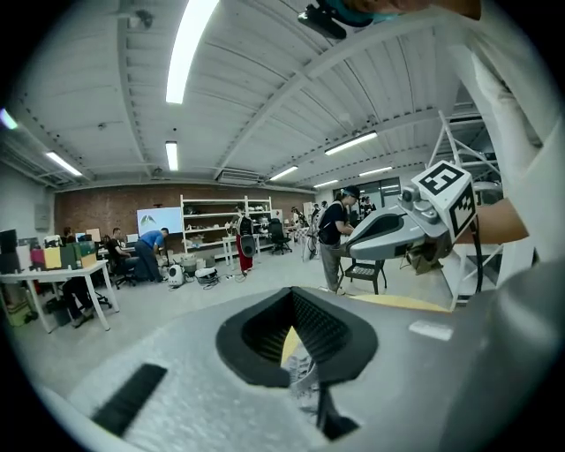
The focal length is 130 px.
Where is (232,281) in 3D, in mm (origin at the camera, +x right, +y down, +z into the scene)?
(-1060, 1137, 2353)

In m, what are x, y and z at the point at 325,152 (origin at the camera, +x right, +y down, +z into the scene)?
(0.871, -1.623, 2.819)

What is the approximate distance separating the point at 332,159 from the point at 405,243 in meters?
4.591

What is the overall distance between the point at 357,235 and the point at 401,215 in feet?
0.241

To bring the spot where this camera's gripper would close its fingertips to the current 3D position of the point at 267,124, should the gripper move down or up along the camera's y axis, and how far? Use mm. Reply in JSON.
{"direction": "up", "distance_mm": 1911}

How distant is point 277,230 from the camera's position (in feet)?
15.259

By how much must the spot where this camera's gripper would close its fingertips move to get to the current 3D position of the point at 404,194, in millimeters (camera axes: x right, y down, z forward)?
(168, -95, 51)

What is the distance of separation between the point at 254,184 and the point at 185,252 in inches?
132.95

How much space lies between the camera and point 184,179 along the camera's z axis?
349.4 centimetres

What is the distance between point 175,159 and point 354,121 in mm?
3665

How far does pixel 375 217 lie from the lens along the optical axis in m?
0.193

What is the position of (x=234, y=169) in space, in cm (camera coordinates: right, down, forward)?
(-155.9, -154.5, 362.3)

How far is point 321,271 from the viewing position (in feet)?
8.458

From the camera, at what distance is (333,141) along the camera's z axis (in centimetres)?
292.9

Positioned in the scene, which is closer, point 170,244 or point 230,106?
point 230,106

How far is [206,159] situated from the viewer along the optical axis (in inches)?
120.20

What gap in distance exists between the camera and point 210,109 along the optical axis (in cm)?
154.6

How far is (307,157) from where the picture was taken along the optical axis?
11.652ft

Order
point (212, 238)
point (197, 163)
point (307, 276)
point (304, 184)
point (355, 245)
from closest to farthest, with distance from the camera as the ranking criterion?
1. point (355, 245)
2. point (307, 276)
3. point (197, 163)
4. point (212, 238)
5. point (304, 184)

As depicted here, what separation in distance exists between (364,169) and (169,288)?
643.0 cm

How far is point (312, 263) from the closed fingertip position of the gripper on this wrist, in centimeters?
320.6

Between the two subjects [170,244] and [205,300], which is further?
[170,244]

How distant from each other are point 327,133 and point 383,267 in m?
3.050

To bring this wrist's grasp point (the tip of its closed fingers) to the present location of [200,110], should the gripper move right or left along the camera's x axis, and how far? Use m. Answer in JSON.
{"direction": "left", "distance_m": 1.362}

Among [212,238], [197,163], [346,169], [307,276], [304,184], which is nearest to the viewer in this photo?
[307,276]

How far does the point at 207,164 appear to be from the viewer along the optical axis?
334.4 cm

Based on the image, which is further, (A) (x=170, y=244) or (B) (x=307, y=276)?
(A) (x=170, y=244)
